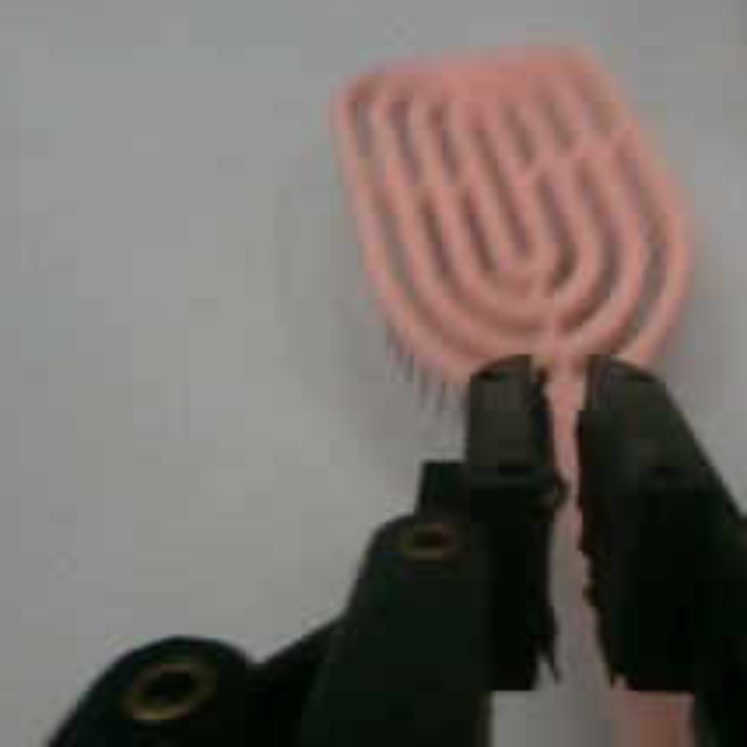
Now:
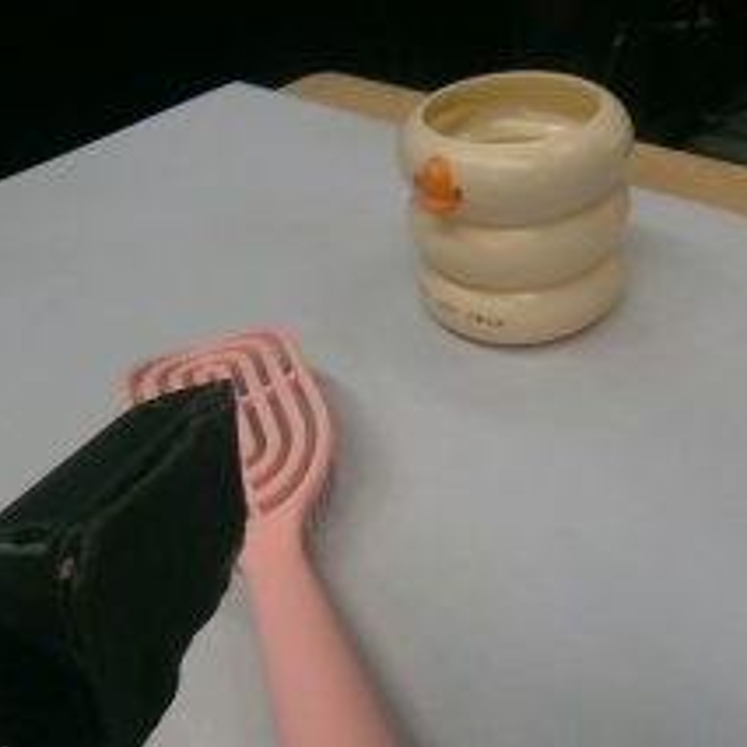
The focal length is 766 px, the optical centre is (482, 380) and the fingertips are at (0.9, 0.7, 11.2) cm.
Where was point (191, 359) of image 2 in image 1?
[438, 81]
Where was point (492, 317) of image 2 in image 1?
out of view
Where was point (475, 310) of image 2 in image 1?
out of view
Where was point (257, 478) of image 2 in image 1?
[570, 309]
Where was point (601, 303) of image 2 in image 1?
out of view
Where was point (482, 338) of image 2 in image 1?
out of view
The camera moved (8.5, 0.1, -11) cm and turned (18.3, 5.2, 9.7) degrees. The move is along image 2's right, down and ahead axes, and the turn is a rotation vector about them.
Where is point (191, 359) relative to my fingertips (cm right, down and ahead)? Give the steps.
In image 1: (438, 81)
Lens distortion: small
Without the rotation = (438, 81) rotated by (-18.3, -5.2, -9.7) degrees = (345, 353)
Shift in x = 345 - 191 = 154 px
Pixels from centre = 345 - 482 = -137 px
Depth = (focal length * move right - pixels from centre * move ahead) / shift = (766 * 8.5 - (-137) * (-11)) / 154 = (6511 - 1507) / 154 = 5004 / 154 = 32.5 cm
Right of the camera = (x - centre x) * depth / focal length = (191 - 482) * 32.5 / 766 = -12.3 cm
Down from the camera = (y - centre y) * depth / focal length = (359 - 380) * 32.5 / 766 = -0.9 cm
Offset = (right, down, depth) - fingertips = (-12.3, -0.9, 32.5) - (0.9, 0.7, 11.2) = (-13.2, -1.6, 21.3) cm
Is that point where the fingertips would close? no
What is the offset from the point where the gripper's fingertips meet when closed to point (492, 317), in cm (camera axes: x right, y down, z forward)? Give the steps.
In image 1: out of view, so can't triangulate
Depth ~ 34.3 cm
Right of the camera = (x - centre x) * depth / focal length = (492 - 482) * 34.3 / 766 = 0.4 cm
Down from the camera = (y - centre y) * depth / focal length = (317 - 380) * 34.3 / 766 = -2.8 cm
Offset = (right, down, depth) - fingertips = (0.4, -2.8, 34.3) - (0.9, 0.7, 11.2) = (-0.5, -3.5, 23.1) cm
Is that point where the fingertips would close? no
